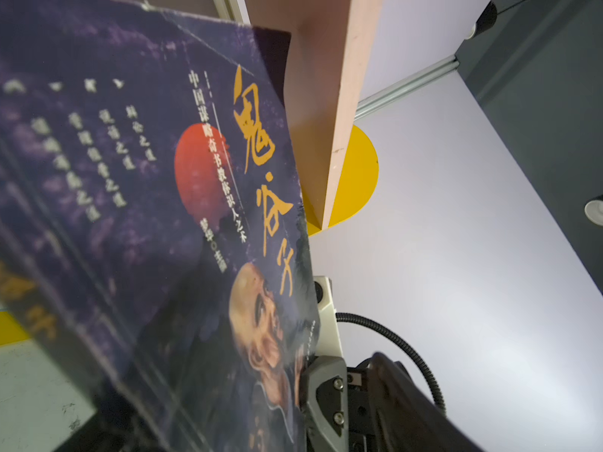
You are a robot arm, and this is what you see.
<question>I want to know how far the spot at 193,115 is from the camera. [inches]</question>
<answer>2.8 inches</answer>
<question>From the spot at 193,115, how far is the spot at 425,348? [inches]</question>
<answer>30.0 inches</answer>
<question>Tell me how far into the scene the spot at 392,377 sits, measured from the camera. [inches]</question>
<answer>3.4 inches</answer>
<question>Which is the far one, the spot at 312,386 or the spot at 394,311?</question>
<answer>the spot at 394,311</answer>
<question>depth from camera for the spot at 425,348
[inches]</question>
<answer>26.7 inches</answer>
